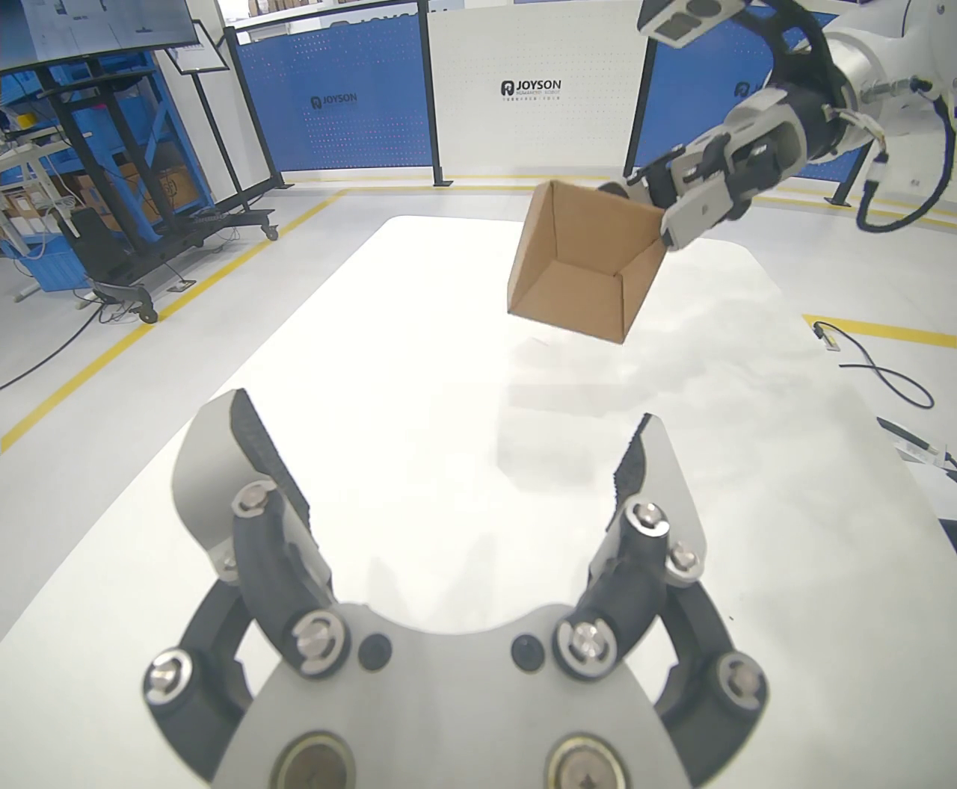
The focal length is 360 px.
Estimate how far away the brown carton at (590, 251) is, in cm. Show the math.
Real size: about 8.0 cm
Opposite edges: (569, 330), (607, 192)
Apparent size = sqrt((607 - 569)^2 + (330 - 192)^2) = 143 px
Distance from the camera = focal length * real size / apparent size = 360 * 8.0 / 143 = 20.1 cm
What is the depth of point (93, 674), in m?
0.17
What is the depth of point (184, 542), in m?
0.23
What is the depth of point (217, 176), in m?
2.59
